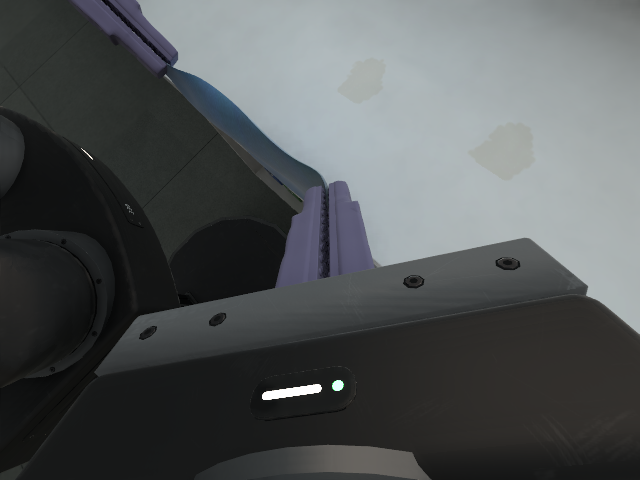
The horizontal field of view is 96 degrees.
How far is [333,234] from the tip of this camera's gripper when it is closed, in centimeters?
6.7

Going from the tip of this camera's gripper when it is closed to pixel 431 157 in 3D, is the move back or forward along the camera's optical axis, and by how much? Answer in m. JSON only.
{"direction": "forward", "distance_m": 0.125}

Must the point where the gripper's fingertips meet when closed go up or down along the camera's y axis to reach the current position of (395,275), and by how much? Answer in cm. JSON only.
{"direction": "down", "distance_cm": 3.3}

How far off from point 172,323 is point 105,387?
0.76 inches

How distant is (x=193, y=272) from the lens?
105.5 centimetres

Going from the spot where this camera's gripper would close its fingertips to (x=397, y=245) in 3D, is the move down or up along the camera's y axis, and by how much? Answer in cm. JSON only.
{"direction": "down", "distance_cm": 3.0}

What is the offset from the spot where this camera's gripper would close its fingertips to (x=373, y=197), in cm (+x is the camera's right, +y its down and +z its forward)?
(5.1, -2.1, 12.6)

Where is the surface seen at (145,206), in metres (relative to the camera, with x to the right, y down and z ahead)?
(-0.902, -0.173, 1.490)

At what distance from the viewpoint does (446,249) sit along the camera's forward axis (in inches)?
11.09

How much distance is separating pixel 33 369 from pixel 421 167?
0.418 m

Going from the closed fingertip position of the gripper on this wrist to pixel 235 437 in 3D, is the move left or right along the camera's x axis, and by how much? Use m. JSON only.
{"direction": "left", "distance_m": 0.020}

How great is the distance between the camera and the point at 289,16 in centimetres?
40.2

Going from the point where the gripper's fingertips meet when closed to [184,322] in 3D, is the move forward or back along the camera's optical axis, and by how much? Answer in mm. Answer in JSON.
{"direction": "back", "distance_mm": 106}

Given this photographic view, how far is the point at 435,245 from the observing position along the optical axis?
0.934ft

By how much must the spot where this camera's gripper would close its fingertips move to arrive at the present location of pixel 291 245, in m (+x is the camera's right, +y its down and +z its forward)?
(-0.018, 0.027, -0.063)

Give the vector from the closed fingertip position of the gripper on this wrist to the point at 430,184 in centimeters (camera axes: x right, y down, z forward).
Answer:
(10.9, -3.3, 11.7)

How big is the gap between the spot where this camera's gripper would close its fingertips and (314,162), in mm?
166

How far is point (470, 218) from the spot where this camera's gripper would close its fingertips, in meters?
0.174

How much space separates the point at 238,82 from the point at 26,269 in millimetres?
312

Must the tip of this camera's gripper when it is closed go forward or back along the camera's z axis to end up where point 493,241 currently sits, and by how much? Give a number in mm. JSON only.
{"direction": "forward", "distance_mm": 91}
